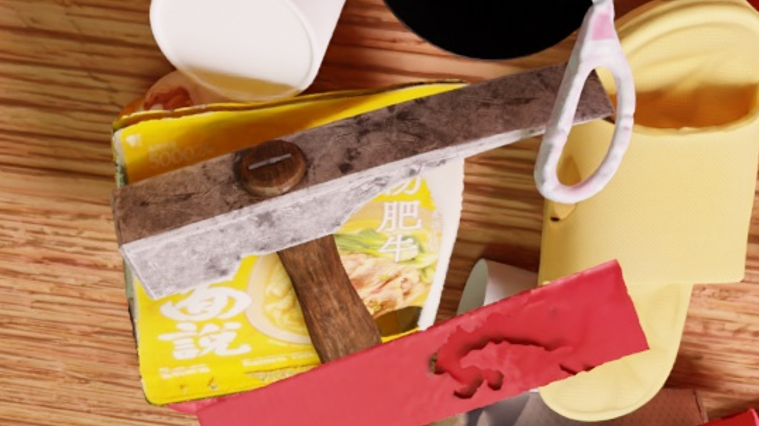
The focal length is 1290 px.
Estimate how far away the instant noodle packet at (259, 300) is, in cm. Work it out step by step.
Opposite edges: (116, 180), (464, 180)
Real span ≈ 17.7 cm
Span in pixels = 464 - 116 = 348 px
Depth = focal length × real span / span in pixels = 1290 × 17.7 / 348 = 65.6 cm
